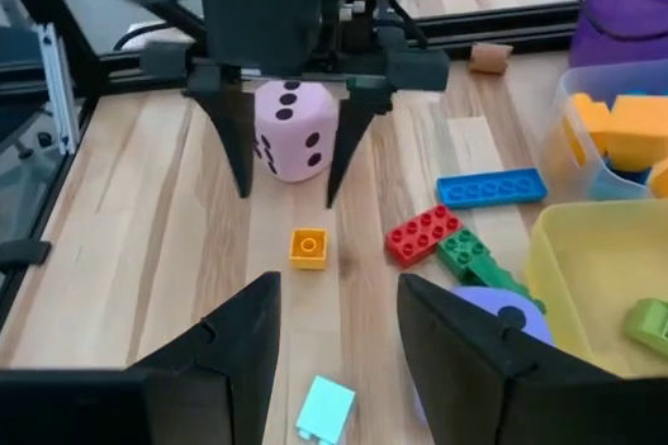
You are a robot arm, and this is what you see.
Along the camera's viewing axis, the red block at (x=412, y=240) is 368 mm out.
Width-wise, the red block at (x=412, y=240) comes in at 35 mm.
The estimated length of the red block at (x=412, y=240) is 65 mm.
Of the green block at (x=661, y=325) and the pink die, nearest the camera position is the green block.
